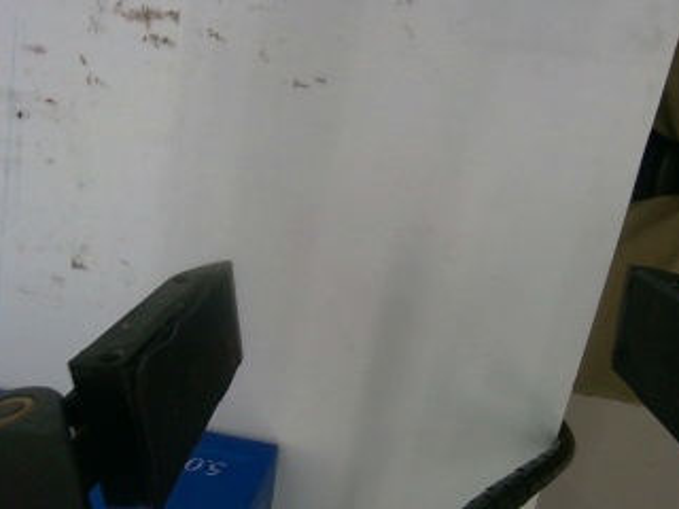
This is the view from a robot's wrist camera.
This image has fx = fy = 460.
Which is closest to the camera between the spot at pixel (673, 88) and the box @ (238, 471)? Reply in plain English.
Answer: Of the spot at pixel (673, 88) and the box @ (238, 471), the shallower in depth is the box @ (238, 471).
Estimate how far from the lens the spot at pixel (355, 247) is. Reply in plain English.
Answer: Measured from the camera, the spot at pixel (355, 247) is 225 millimetres away.
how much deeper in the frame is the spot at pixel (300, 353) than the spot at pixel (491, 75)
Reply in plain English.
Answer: Subtracting the depth of the spot at pixel (491, 75) from that of the spot at pixel (300, 353) gives 32 millimetres.
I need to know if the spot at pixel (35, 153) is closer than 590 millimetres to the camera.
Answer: Yes.
